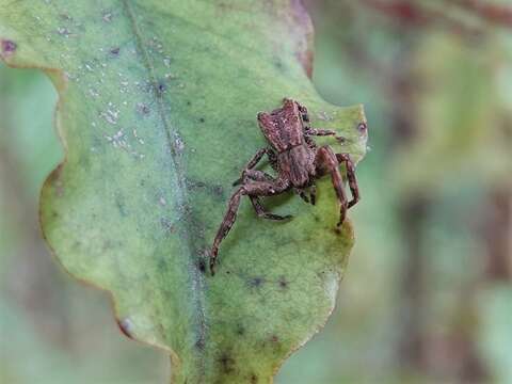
[request] what length is the brown spider at [289, 168]
[reply] 1.5 cm
[request] How wide does the hand have to open to take the brown spider at [289, 168]?
[reply] 1.0 cm
[request] Report the depth value at the brown spider at [289, 168].
[reply] 9.1 cm
